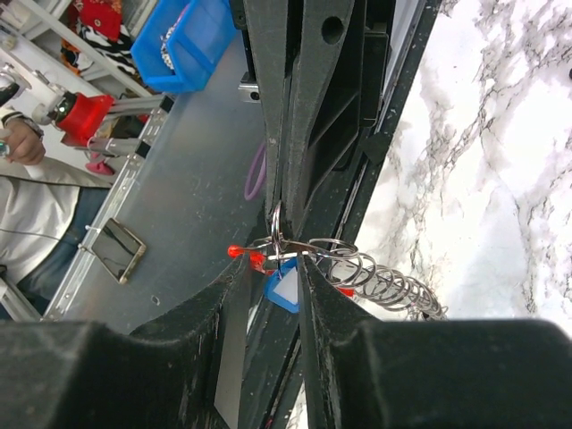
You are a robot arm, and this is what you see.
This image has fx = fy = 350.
> Find the depth of pixel (473, 23).
a: 0.93 meters
b: 2.05 meters
c: 0.42 meters
d: 0.19 meters
c
> From the camera's viewpoint, is pixel (286, 83) closer in than pixel (293, 407)?
a: No
b: Yes
b
> Pixel (293, 407) from pixel (286, 83), distance?
a: 0.33 meters
b: 0.16 meters
a
> So how far away from us is pixel (503, 18) in this picture?
a: 0.40 meters
b: 0.73 meters
a
> How much distance separates the camera from pixel (198, 70)?
a: 1.21 meters
b: 2.10 meters
c: 0.41 meters
d: 0.70 meters
d
> Between pixel (281, 54) and pixel (206, 116), what's the distance?
a: 0.38 meters
b: 0.58 meters
c: 0.25 meters
b
> Please tell me the depth of pixel (281, 54) as seen from the camera.
a: 0.06 meters
b: 0.09 meters
c: 0.14 meters
c
> Quick one: depth of pixel (206, 116)?
a: 0.32 meters
b: 0.67 meters
b
